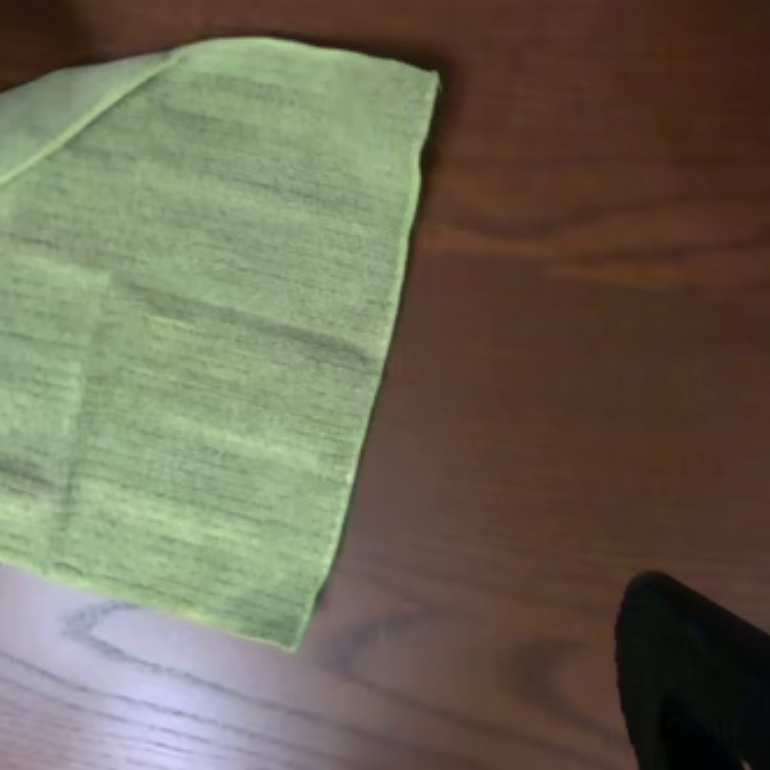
Distance of the green cloth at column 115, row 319 from the gripper fingertips?
=> Approximately 325 mm.
